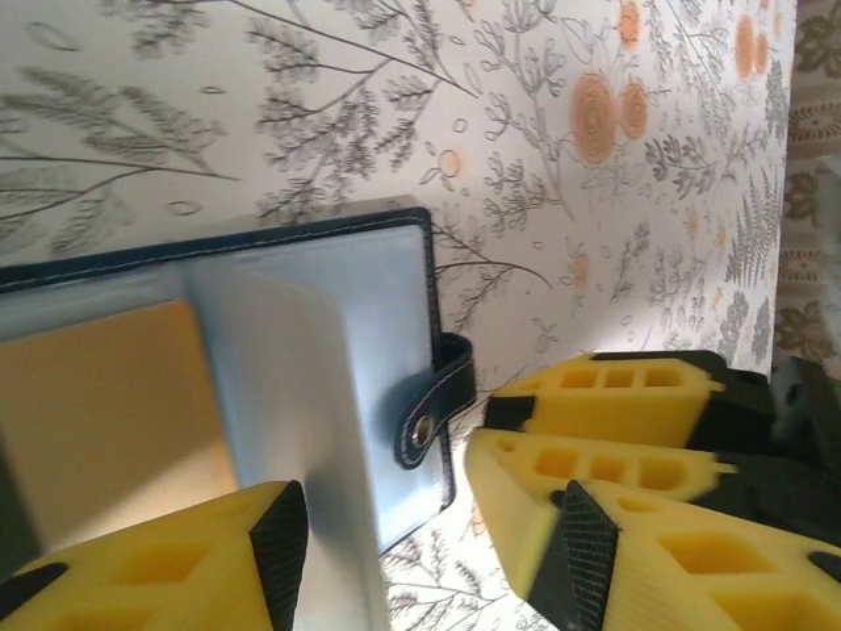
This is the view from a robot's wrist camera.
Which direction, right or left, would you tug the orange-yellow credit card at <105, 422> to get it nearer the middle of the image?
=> right
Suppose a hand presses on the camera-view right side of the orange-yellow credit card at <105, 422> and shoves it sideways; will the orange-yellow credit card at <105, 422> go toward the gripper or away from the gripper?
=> away from the gripper
